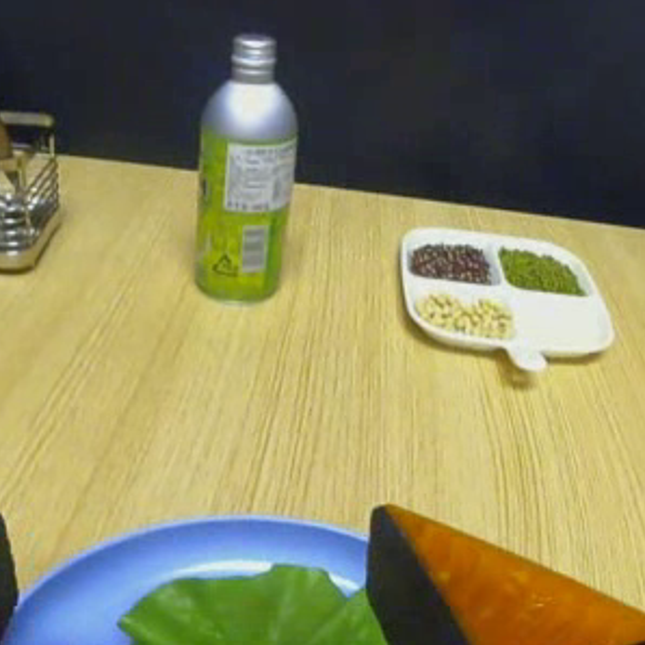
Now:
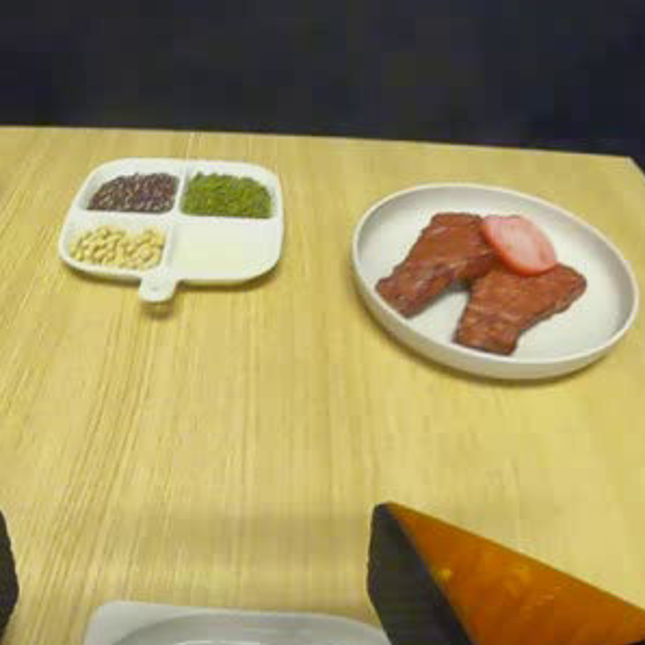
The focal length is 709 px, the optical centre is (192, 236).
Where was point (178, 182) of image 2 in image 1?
[488, 255]
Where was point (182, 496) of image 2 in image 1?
[601, 561]
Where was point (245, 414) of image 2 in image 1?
[628, 482]
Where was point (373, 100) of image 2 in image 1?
[621, 186]
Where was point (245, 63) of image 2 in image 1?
[514, 139]
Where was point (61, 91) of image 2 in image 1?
[320, 148]
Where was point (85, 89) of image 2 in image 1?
[346, 149]
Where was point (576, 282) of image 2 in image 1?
out of view
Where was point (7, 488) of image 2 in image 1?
hidden
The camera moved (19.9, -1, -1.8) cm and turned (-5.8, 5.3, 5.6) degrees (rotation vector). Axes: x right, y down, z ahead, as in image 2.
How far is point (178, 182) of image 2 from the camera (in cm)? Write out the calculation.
Same point in image 1: (488, 255)
Lens distortion: too large to triangulate
Depth by eye ≈ 56.5 cm
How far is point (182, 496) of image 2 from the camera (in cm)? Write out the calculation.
Same point in image 1: (601, 561)
Lens distortion: too large to triangulate
Depth by eye ≈ 33.1 cm
